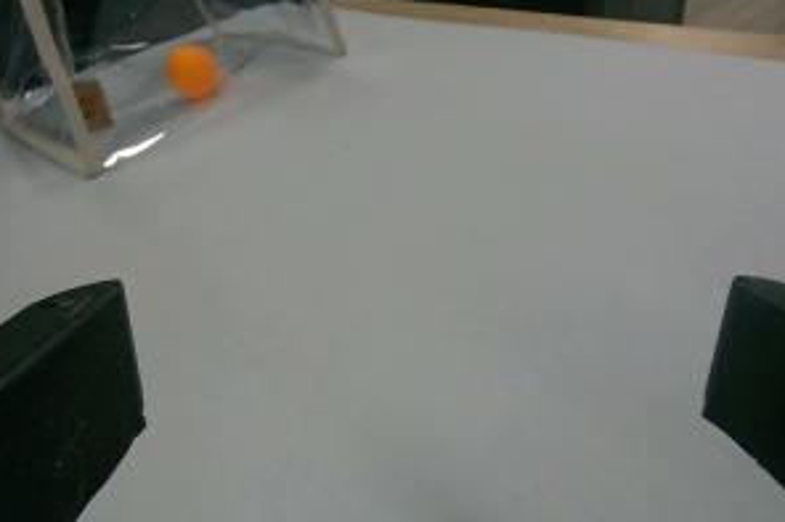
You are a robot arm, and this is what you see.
1. Would someone who claims the orange ball lies left of the image centre be mistaken?
no
2. Looking at a transparency of this image from its reverse side, is the orange ball to the right or left?
right
